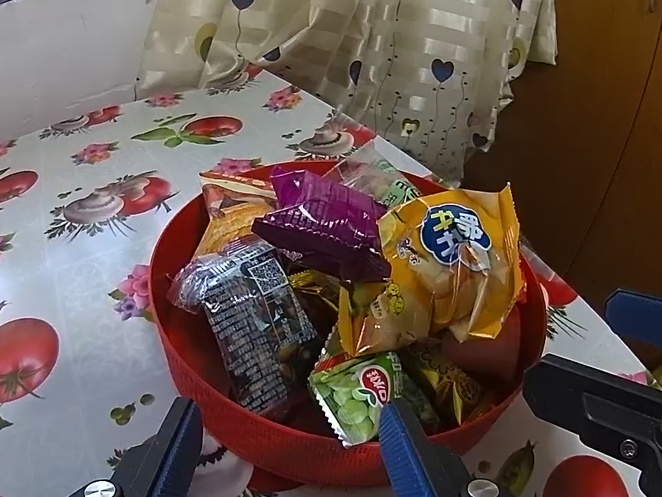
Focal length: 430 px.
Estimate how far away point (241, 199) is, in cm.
22.3
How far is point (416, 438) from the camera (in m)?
0.10
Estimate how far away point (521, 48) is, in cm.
67.7
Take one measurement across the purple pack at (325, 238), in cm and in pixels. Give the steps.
Physical span ≈ 4.0 cm
Opposite edges: (314, 269), (345, 186)
Span in the image = √((345 − 314)² + (269 − 186)²) = 89 px
